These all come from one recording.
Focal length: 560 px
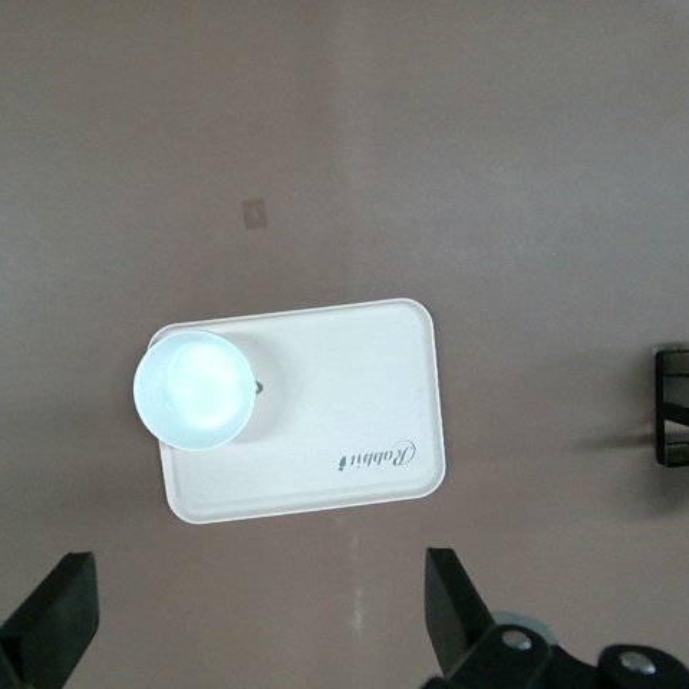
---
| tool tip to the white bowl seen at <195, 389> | 43 centimeters |
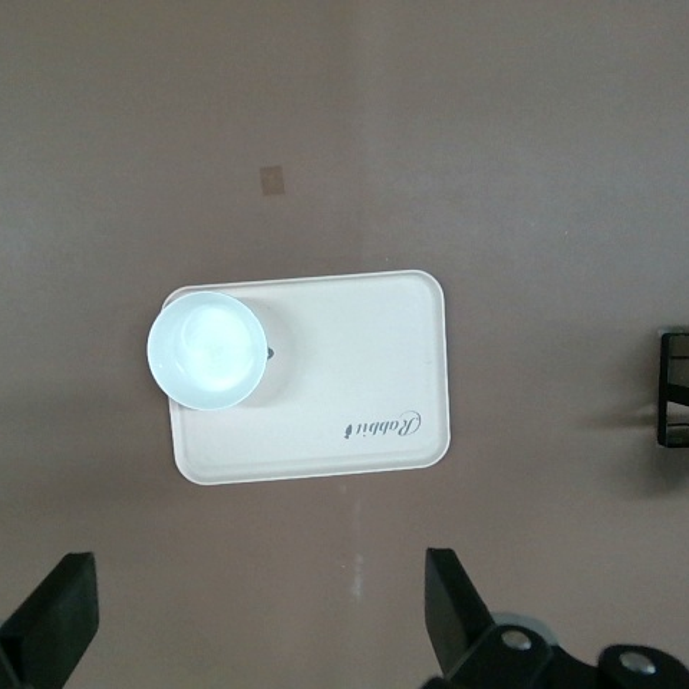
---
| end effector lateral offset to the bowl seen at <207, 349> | 9 centimeters to the left |
